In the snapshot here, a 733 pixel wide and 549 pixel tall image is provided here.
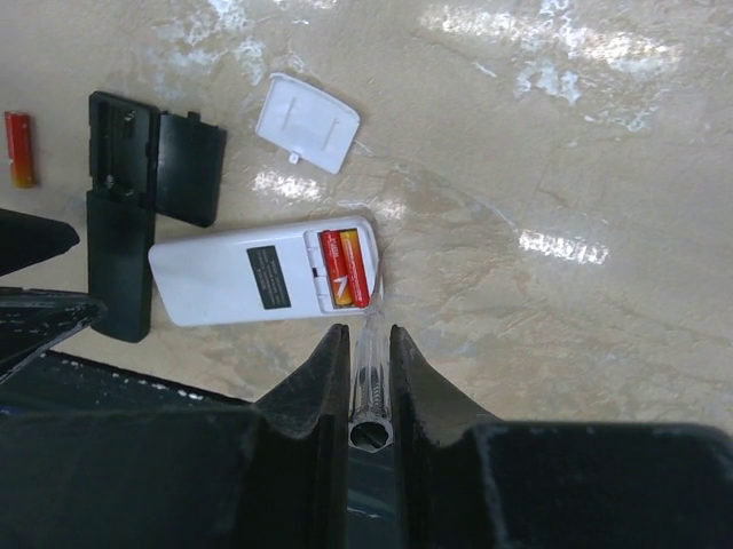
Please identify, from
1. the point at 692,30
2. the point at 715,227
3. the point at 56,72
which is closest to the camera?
the point at 692,30

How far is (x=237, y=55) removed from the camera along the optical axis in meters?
0.224

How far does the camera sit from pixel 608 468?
0.032 meters

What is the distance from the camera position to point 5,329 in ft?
0.566

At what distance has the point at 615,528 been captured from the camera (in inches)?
1.17

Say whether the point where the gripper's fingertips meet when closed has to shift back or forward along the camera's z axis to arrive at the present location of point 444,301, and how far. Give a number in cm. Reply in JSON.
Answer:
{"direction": "forward", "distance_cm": 10.6}

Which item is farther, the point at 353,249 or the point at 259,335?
the point at 259,335

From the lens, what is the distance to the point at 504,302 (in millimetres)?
249

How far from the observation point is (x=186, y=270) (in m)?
0.261

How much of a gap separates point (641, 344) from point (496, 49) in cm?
17.2

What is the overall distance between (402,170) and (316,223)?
5.2cm

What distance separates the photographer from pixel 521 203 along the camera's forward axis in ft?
0.747

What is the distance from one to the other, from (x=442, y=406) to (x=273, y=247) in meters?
0.178

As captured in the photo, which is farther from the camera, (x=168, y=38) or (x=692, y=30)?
(x=168, y=38)

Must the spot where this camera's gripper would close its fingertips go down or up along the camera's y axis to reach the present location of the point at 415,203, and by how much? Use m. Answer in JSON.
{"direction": "up", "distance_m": 0.059}

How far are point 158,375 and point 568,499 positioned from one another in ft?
1.091

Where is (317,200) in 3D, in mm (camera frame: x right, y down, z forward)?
(-31, -44, 246)

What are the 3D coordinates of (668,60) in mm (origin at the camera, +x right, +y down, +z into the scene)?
(128, -97, 194)

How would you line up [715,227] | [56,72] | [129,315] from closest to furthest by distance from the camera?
1. [715,227]
2. [56,72]
3. [129,315]

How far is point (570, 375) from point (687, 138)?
0.135 metres

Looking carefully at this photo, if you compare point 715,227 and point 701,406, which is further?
point 701,406

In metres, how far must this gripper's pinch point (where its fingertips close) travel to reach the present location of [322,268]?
0.099

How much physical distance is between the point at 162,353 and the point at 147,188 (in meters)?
0.118

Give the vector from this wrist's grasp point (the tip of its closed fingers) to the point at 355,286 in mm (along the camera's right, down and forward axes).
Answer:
(-9, -15, 96)

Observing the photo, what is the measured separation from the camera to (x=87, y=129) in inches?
9.97

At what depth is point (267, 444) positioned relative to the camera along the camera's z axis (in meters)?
0.041

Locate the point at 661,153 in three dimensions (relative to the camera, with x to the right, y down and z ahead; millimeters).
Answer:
(133, -60, 208)
